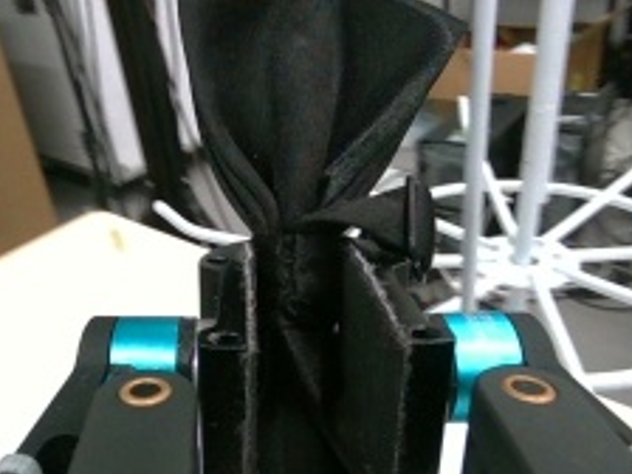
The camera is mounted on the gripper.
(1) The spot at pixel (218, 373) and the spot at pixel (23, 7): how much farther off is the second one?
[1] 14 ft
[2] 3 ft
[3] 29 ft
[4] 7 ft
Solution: [4]
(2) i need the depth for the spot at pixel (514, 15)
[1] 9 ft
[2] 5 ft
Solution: [1]
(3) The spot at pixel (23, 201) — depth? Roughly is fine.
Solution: 6 ft
